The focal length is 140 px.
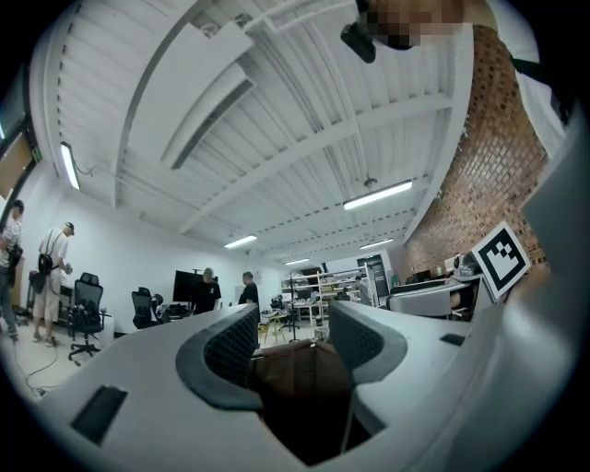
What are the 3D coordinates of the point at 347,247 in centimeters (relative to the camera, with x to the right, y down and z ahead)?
(206.7, 54.5, 525.9)

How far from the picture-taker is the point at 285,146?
1.656 m

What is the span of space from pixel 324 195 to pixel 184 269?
13.409 ft

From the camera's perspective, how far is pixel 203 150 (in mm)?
1532

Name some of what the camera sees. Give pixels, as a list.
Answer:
- brown bag [300,379]

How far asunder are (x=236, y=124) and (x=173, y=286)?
143.79 inches

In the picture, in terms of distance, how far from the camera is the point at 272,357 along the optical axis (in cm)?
33.0

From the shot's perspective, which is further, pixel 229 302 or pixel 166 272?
pixel 229 302

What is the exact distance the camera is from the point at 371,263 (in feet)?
18.210

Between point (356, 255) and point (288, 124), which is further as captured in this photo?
point (356, 255)

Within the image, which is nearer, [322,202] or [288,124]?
[288,124]

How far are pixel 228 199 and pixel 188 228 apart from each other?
181.7cm

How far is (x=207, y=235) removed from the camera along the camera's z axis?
3914mm

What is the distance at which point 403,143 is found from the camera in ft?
5.022

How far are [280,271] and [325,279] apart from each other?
2168mm

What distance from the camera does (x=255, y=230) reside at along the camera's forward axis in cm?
406.5

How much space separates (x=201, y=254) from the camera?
149.70 inches

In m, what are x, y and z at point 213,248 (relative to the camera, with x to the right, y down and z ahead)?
(-2.687, 0.491, 4.228)
